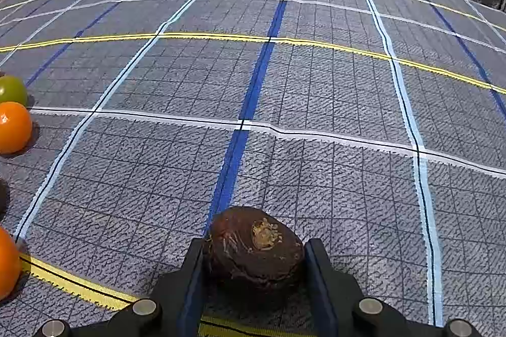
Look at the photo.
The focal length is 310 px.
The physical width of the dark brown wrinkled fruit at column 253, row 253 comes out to 0.03 metres.
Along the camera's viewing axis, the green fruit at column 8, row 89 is 0.17 metres out.
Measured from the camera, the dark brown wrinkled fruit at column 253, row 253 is 0.10 metres away.
